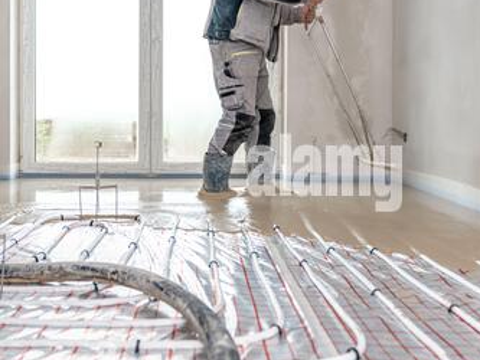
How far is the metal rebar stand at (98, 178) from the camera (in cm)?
333.8
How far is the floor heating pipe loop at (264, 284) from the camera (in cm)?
199.4
